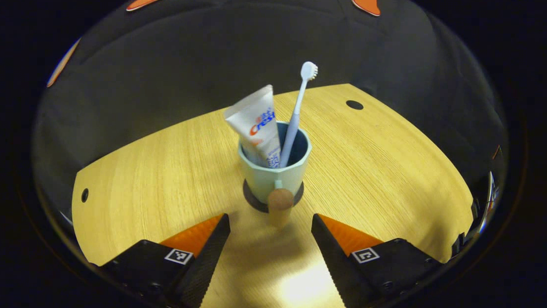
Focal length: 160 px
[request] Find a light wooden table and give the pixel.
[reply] (x=385, y=167)
